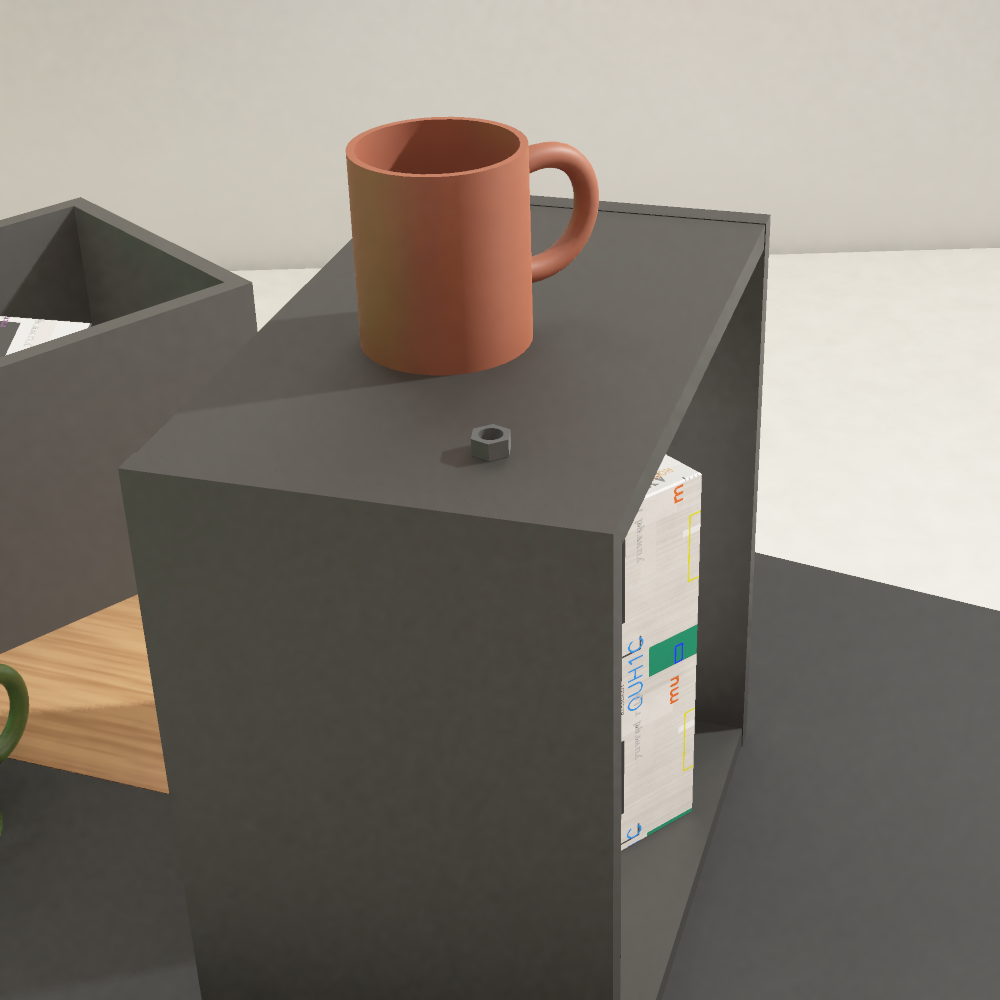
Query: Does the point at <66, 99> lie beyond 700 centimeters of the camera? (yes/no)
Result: No.
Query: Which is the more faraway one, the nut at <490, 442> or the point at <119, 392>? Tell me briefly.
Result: The point at <119, 392>, by depth.
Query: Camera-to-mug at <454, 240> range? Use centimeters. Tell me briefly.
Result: It's roughly 63.7 centimeters from the lens.
